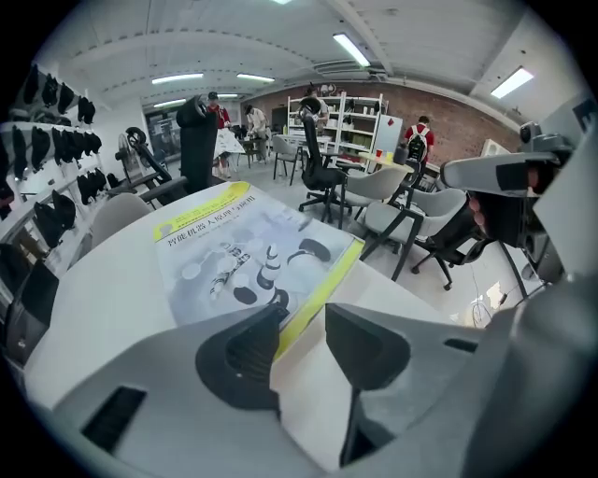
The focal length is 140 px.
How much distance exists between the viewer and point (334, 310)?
0.271ft

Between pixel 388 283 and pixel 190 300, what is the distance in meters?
0.21

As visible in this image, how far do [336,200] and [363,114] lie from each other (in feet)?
9.25

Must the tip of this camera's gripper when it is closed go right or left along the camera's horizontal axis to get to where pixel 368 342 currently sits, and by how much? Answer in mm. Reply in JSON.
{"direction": "right", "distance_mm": 25}

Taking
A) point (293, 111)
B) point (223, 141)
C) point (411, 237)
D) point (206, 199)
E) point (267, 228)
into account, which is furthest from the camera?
point (293, 111)

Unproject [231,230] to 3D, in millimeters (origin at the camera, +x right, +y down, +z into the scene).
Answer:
(-93, -8, 178)

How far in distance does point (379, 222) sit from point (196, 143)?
1.19m

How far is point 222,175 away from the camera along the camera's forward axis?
8.079 feet

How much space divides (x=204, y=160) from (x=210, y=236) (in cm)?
74.6

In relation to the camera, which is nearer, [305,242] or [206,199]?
[305,242]

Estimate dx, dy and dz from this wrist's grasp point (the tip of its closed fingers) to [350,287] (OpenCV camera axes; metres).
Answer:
(0.046, 0.002, 0.034)

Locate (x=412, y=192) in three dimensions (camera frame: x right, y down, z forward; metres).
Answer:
(0.830, -0.324, 0.865)

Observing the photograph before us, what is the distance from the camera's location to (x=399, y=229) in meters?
0.77

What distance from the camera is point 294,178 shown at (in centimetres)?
248.3

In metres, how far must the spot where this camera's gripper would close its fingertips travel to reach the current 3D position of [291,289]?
0.02

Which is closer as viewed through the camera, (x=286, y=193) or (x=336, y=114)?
(x=286, y=193)

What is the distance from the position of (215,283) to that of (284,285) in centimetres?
6.8

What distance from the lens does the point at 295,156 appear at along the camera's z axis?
198.5cm

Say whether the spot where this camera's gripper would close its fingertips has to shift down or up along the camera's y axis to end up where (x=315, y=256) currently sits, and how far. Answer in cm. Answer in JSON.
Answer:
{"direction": "up", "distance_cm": 3.1}

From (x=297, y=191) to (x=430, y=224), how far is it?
1.77 m

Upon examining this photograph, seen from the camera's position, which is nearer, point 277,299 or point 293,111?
point 277,299

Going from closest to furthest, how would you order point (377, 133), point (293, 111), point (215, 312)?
point (215, 312) → point (377, 133) → point (293, 111)

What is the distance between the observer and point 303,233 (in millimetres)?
179

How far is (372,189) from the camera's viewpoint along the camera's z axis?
865 millimetres

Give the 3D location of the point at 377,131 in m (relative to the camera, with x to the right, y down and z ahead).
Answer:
(1.754, -2.430, 2.573)

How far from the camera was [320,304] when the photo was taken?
112mm

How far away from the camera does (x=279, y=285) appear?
0.13m
